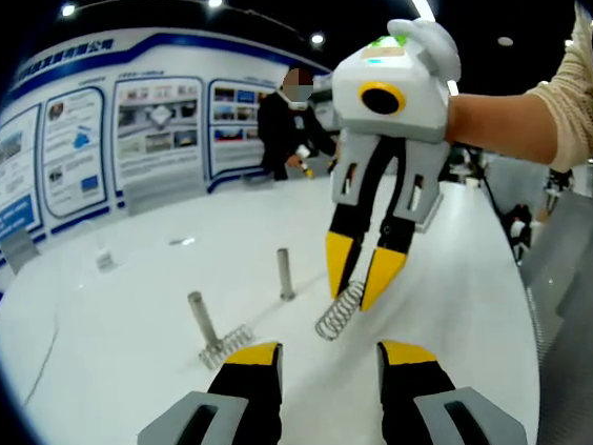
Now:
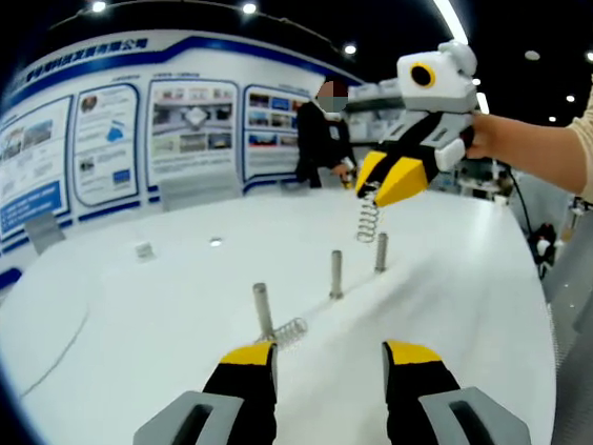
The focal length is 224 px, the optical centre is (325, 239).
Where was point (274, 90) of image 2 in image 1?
[240, 83]
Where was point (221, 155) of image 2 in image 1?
[187, 152]
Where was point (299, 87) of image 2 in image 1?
[264, 79]
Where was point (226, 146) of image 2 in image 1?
[192, 143]
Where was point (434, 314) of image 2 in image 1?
[396, 311]
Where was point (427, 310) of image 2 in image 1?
[388, 308]
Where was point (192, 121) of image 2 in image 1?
[157, 120]
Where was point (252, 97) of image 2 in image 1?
[217, 91]
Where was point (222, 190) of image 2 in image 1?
[188, 189]
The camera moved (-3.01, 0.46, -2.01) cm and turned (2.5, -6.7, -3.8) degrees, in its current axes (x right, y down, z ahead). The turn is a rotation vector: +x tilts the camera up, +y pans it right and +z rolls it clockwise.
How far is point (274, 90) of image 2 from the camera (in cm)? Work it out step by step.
Match in image 1: (240, 83)
Lens distortion: too large to triangulate
Depth by eye ≈ 209.1 cm
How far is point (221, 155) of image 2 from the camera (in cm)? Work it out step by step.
Match in image 1: (187, 152)
Lens distortion: too large to triangulate
Depth by eye ≈ 190.8 cm
